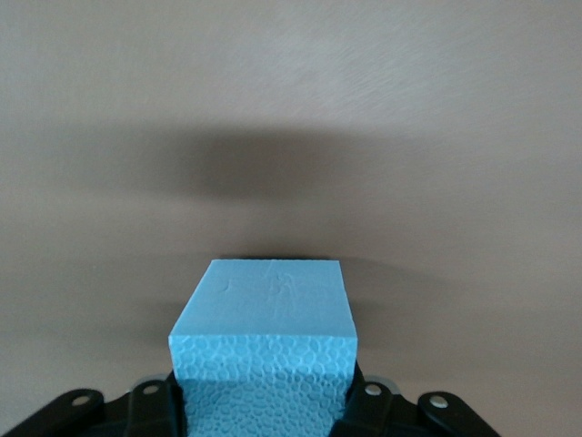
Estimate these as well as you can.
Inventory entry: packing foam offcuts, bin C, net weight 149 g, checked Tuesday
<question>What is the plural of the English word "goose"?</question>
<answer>Geese</answer>
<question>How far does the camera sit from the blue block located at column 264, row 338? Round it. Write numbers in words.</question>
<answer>Twelve centimetres</answer>
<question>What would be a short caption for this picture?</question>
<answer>A gripper holding a blue foam-like block</answer>
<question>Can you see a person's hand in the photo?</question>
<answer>No, there isn't one.</answer>
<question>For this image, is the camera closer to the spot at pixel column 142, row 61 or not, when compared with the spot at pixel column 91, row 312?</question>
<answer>Yes</answer>
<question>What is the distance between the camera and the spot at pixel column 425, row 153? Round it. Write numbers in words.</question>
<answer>Sixteen centimetres</answer>
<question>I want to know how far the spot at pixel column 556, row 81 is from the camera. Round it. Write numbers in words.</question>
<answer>Fifteen centimetres</answer>
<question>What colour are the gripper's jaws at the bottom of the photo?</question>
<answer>The gripper's jaws are black.</answer>
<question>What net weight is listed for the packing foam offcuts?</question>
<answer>149 g</answer>
